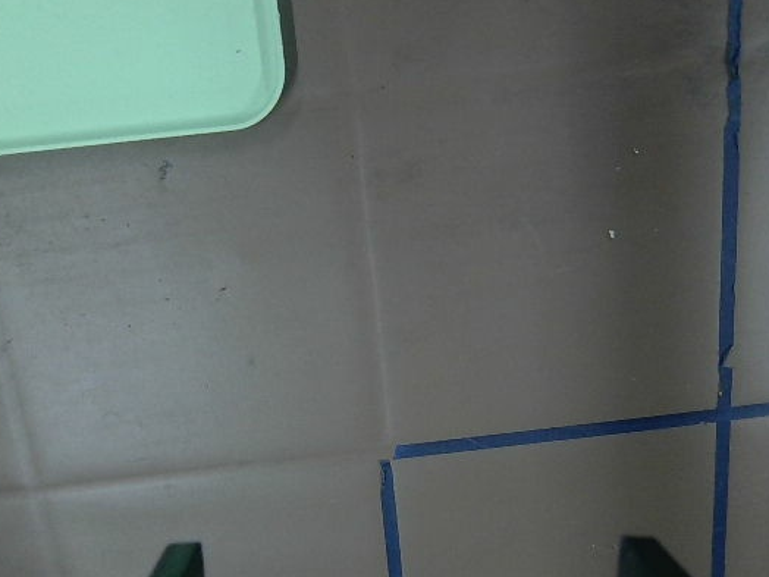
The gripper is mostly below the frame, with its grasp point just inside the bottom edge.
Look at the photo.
**Question:** Can you tell me how I should move the hand, sideways, vertically and forward or back, to get to the rectangular mint-green tray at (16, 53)?
**Answer:** left by 21.1 cm, then up by 18.2 cm, then forward by 25.1 cm

